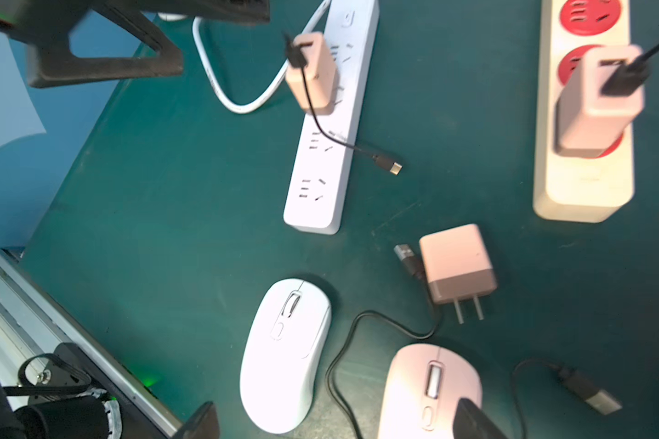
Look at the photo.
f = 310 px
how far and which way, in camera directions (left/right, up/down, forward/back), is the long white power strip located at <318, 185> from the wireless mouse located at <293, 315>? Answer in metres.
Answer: right by 0.018, up by 0.099 and forward by 0.026
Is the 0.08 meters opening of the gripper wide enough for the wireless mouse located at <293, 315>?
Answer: yes
